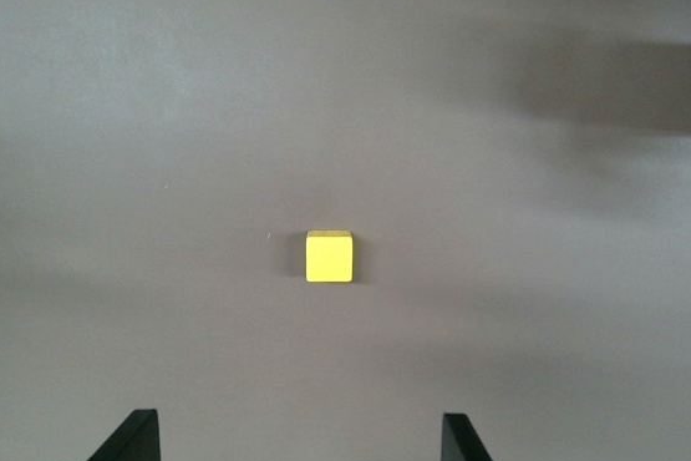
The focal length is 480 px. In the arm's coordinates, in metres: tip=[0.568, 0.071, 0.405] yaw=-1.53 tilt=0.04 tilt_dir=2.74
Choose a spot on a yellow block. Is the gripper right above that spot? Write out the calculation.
Yellow block: at (329, 248)
Going straight down, the gripper lands at: (329, 254)
Error right in the image ≈ 0.000 m
Error up in the image ≈ 0.007 m
Image right, in the arm's axes = (cos(yaw), sin(yaw)) = (cos(-1.53), sin(-1.53)) = (0.041, -0.999)
Image up, in the arm's axes = (-sin(yaw), cos(yaw)) = (0.999, 0.041)
Move = error right · image right + error up · image up = 0.000 · (0.041, -0.999) + 0.007 · (0.999, 0.041) = (0.007, 0.000) m
New position = tip + move = (0.568, 0.071) + (0.007, 0.000) = (0.575, 0.071) m
Length of the move = √(0.007² + 0.000²) = 0.007 m
Lined up (within 0.02 m)? 0.007 < 0.02, so yes
